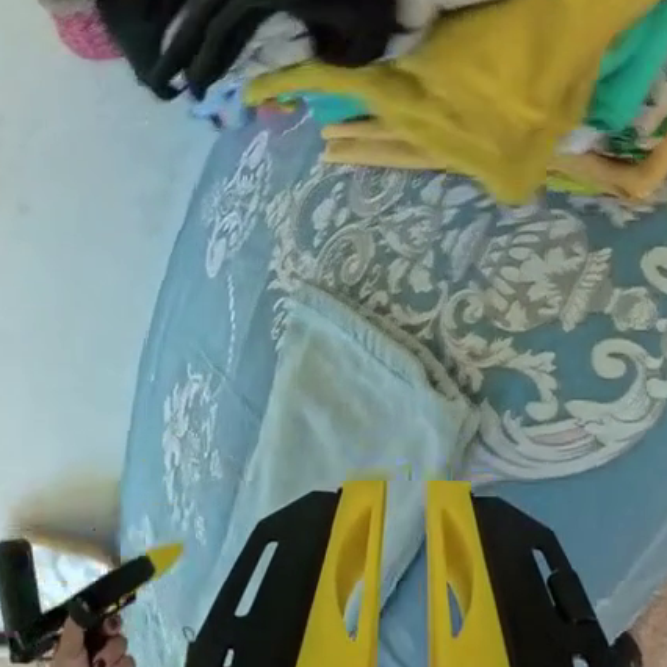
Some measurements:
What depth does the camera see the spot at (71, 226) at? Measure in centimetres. 71.1 cm
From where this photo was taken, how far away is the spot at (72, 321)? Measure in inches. 29.8 in
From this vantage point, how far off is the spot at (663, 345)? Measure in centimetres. 14.4 cm
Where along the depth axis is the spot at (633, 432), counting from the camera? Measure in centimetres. 14.5 cm
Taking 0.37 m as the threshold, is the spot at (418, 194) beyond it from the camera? no
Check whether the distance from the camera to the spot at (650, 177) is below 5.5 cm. no
